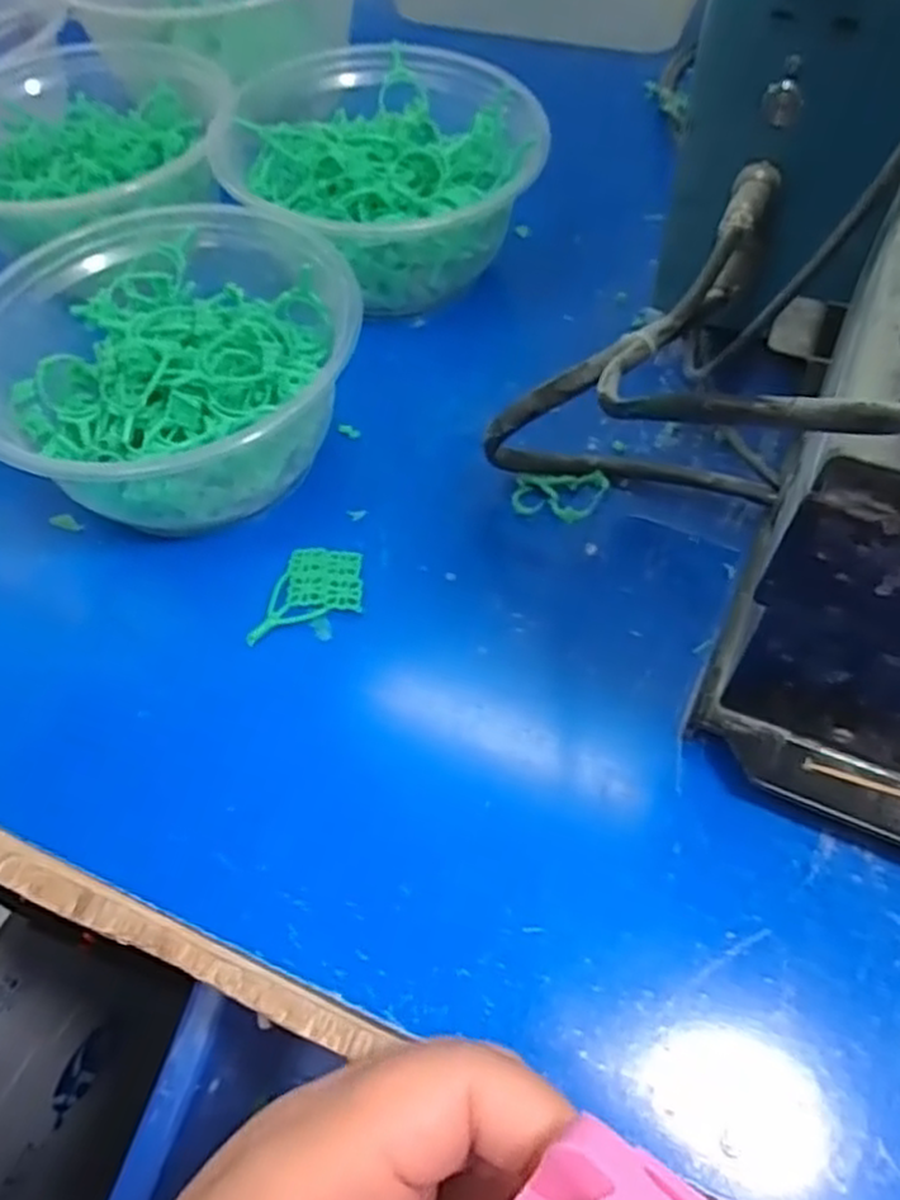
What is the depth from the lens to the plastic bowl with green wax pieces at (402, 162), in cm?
35.8
